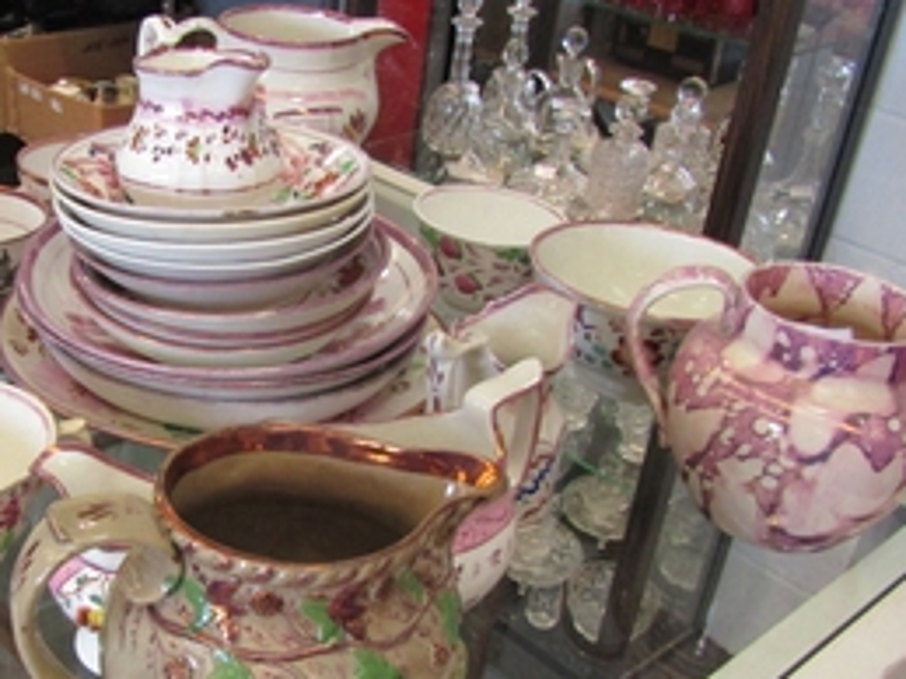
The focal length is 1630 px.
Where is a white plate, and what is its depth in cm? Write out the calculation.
Pixel: (152, 428)
Edges: (8, 372), (418, 411)
Span in pixels = sqrt((418 - 8)^2 + (411 - 372)^2) = 412 px
Real span: about 18.8 cm
Depth = focal length * real span / span in pixels = 1630 * 18.8 / 412 = 74.4 cm
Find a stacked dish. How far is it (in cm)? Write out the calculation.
Pixel: (218, 295)
Edges: (12, 302), (435, 285)
Span in pixels = sqrt((435 - 12)^2 + (302 - 285)^2) = 423 px
Real span: about 18.6 cm
Depth = focal length * real span / span in pixels = 1630 * 18.6 / 423 = 71.7 cm
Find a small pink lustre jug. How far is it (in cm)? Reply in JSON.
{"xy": [802, 397], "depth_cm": 69.4}
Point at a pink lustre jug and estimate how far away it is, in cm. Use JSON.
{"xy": [264, 621], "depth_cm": 55.1}
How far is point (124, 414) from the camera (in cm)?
72.1
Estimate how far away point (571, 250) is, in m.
0.869
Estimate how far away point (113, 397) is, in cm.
72.6
